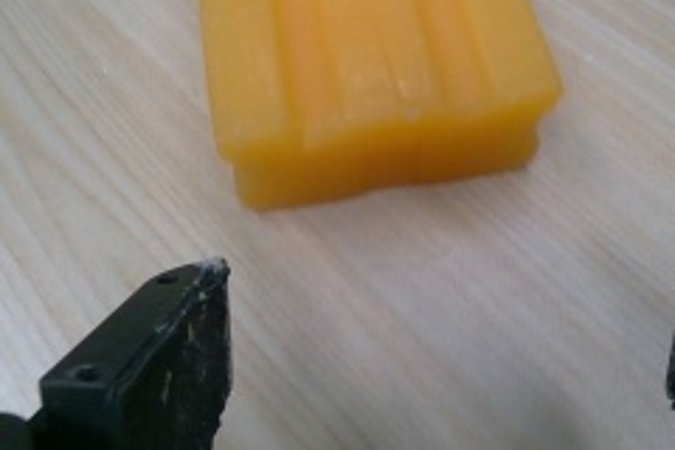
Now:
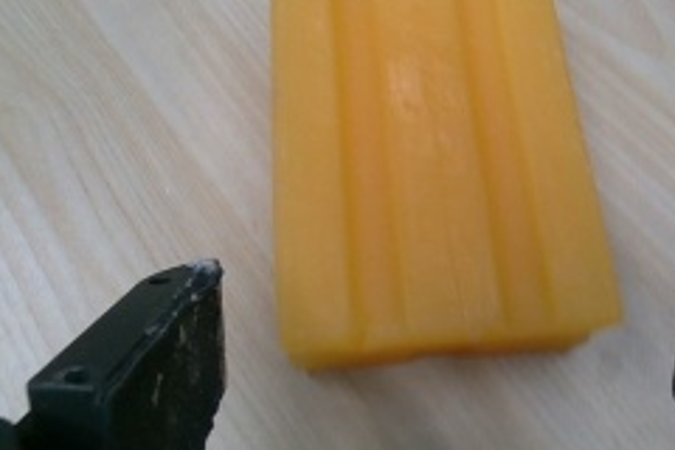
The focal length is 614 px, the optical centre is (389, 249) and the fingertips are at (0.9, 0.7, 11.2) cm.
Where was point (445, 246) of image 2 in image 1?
[376, 43]
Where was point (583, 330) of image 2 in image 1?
[527, 115]
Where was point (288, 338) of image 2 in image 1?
[224, 141]
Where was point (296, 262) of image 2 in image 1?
[227, 71]
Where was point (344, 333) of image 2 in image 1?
[282, 127]
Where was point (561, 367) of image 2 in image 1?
[518, 186]
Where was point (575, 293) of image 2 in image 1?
[511, 73]
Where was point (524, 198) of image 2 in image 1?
[453, 2]
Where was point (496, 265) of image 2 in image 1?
[429, 56]
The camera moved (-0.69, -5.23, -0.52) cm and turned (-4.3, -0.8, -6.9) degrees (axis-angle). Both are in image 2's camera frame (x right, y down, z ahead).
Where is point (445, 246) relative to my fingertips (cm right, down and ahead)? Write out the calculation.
In image 1: (376, 43)
Lens distortion: small
With the camera's turn undone = (376, 43) rotated by (4.3, 0.8, 6.9) degrees = (413, -9)
Shift in y = -9 - 246 = -255 px
Pixels from centre = -9 - 249 = -258 px
Depth = (focal length * move down - pixels from centre * move ahead) / shift = (614 * (-5.23) - (-258) * (-0.52)) / (-255) = (-3211.22 - 134.16) / (-255) = -3345.38 / (-255) = 13.1 cm
Right of the camera = (x - centre x) * depth / focal length = (445 - 389) * 13.1 / 614 = 1.2 cm
Down from the camera = (y - centre y) * depth / focal length = (246 - 249) * 13.1 / 614 = -0.1 cm
Offset = (right, down, depth) - fingertips = (1.2, -0.1, 13.1) - (0.9, 0.7, 11.2) = (0.3, -0.8, 1.9) cm
Between the fingers? no
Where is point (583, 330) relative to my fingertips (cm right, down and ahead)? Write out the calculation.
In image 1: (527, 115)
Lens distortion: small
With the camera's turn undone = (527, 115) rotated by (4.3, 0.8, 6.9) degrees = (557, 84)
Shift in y = 84 - 330 = -246 px
Pixels from centre = 84 - 249 = -165 px
Depth = (focal length * move down - pixels from centre * move ahead) / shift = (614 * (-5.23) - (-165) * (-0.52)) / (-246) = (-3211.22 - 85.8) / (-246) = -3297.02 / (-246) = 13.4 cm
Right of the camera = (x - centre x) * depth / focal length = (583 - 389) * 13.4 / 614 = 4.2 cm
Down from the camera = (y - centre y) * depth / focal length = (330 - 249) * 13.4 / 614 = 1.8 cm
Offset = (right, down, depth) - fingertips = (4.2, 1.8, 13.4) - (0.9, 0.7, 11.2) = (3.3, 1.1, 2.2) cm
Between the fingers? no
